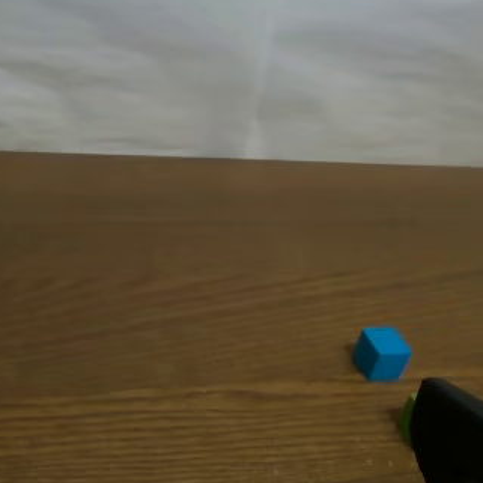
Q: Sideways adjustment for the blue cube? (in cm) Roughly is fine. Digits only. Count left as positive.
A: -13
Q: Would the hand remain short of the blue cube following a 10 cm forward move along its axis? Return a boolean.
A: True
